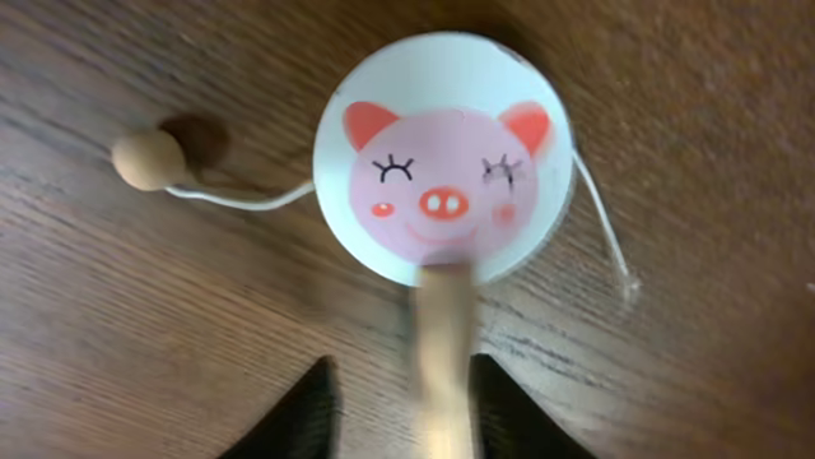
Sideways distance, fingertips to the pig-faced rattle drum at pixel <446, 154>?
0.7 centimeters to the right
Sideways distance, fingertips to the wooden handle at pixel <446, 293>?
0.9 centimeters to the right
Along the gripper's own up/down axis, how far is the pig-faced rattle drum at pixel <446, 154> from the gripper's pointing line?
5.2 centimeters up
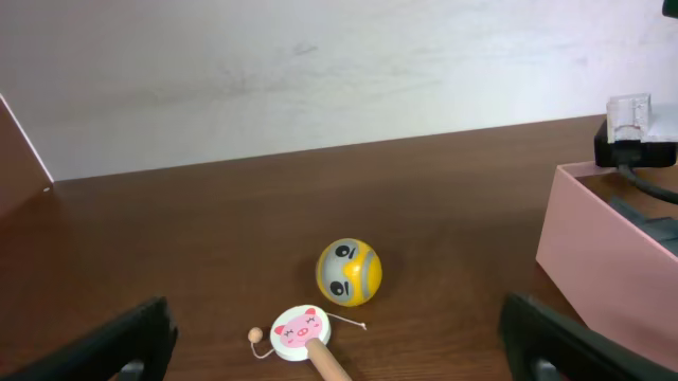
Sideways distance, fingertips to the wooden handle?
1.2 centimeters to the left
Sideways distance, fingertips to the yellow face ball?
0.8 centimeters to the right
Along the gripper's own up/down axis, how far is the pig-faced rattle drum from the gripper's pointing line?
15.4 centimeters down
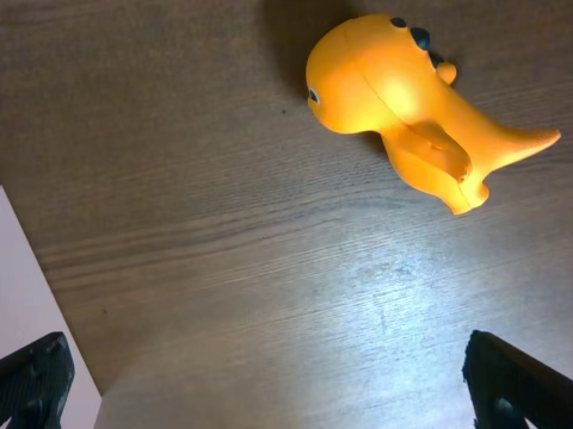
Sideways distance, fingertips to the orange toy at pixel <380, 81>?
6.2 centimeters to the right
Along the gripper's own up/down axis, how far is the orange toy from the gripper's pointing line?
5.0 centimeters up
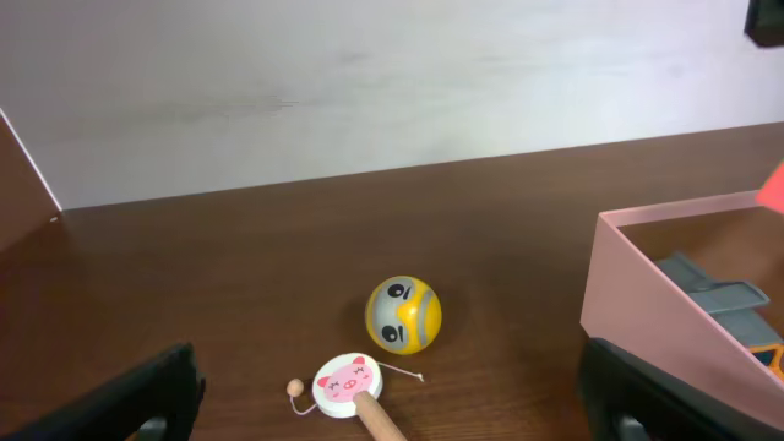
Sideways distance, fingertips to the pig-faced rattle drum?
3.3 centimeters to the left
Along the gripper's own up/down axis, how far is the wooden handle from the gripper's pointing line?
15.3 centimeters down
